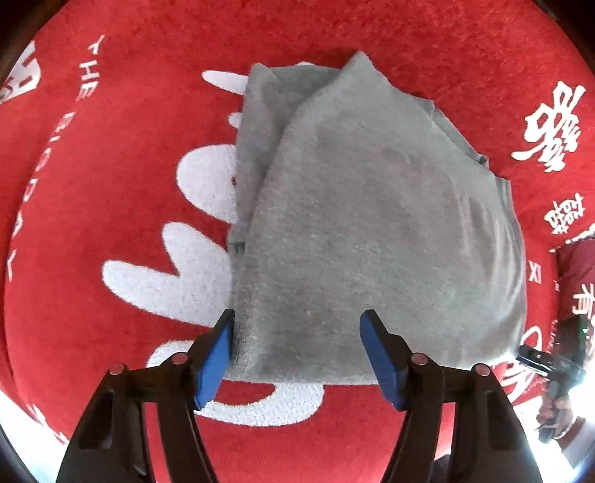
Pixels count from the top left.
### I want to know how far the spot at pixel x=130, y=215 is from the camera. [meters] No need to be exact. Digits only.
0.13

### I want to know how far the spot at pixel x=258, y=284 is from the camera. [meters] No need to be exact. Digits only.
0.12

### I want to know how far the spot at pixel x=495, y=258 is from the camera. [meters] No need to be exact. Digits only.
0.20

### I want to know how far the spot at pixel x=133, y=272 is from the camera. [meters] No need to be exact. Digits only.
0.13

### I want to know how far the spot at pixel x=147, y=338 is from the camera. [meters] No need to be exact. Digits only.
0.12

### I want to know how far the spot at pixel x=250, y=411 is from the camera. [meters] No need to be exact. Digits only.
0.13

